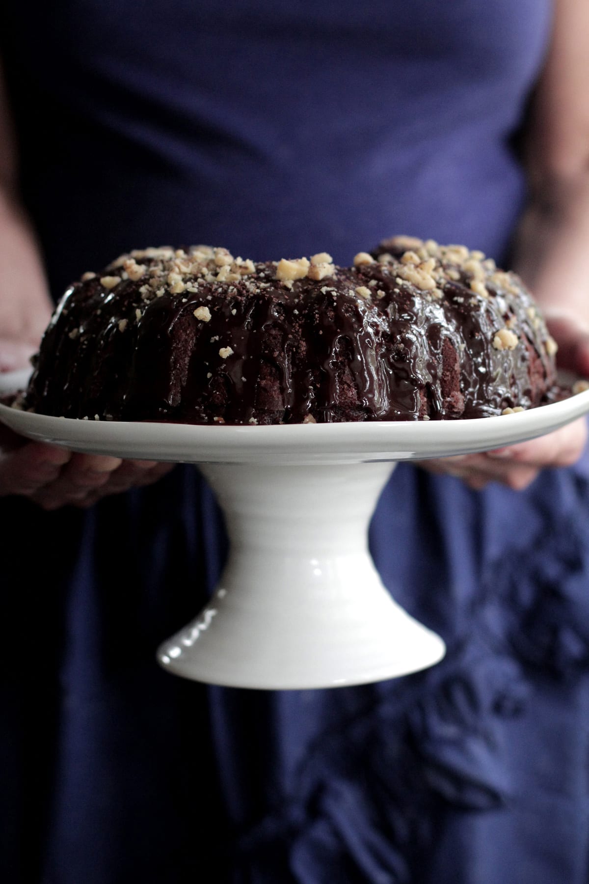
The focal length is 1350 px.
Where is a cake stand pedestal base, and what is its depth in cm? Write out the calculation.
Position in the image: (298, 587)
Opposite edges: (298, 465), (298, 688)
Span in pixels = 688 - 465 = 223 px
True span ~ 10.8 cm
Depth = focal length * true span / span in pixels = 1350 * 10.8 / 223 = 65.4 cm
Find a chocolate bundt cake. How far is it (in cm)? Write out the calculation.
Position in the image: (295, 339)
Opposite edges: (43, 347), (547, 334)
Span in pixels = sqrt((547 - 43)**2 + (347 - 334)**2) = 504 px
True span ~ 22.4 cm
Depth = focal length * true span / span in pixels = 1350 * 22.4 / 504 = 60.0 cm
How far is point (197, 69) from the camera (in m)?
0.806
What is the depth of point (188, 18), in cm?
79.5
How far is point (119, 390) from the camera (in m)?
0.605
